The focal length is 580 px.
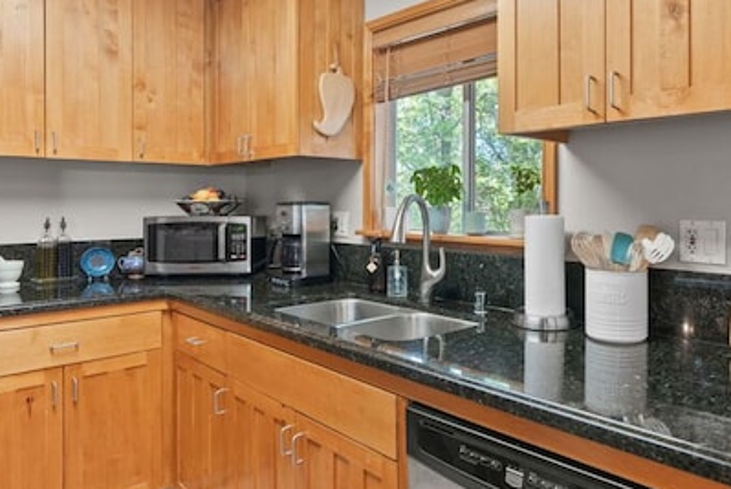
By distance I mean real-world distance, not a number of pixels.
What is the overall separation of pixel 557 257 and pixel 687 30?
0.68m

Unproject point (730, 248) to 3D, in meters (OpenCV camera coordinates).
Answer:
(0.91, 0.01, 1.35)

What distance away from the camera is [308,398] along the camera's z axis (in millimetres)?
1671

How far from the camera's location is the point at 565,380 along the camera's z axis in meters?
1.15

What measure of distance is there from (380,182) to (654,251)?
1373 millimetres

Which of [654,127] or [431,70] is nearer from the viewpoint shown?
[654,127]

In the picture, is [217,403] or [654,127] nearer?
[654,127]

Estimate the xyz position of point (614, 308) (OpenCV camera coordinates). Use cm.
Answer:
(63, 16, 140)

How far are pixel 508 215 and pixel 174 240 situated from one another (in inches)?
61.9

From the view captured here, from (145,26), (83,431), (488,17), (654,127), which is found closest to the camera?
(654,127)

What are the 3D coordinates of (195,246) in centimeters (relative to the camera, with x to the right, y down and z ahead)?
(-76, 0, 279)

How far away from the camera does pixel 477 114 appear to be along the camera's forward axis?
214 centimetres

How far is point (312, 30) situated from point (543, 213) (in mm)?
1297

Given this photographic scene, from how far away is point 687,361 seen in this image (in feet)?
4.06

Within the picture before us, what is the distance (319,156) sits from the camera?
2.47m

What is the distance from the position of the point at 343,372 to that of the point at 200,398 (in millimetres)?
958

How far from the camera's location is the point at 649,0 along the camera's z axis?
3.83 feet

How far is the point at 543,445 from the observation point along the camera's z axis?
1.05 metres

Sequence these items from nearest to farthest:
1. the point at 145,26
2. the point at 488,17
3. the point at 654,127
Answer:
the point at 654,127
the point at 488,17
the point at 145,26

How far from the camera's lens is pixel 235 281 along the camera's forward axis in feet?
9.03

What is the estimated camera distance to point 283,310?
2083 millimetres

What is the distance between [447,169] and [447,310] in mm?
530
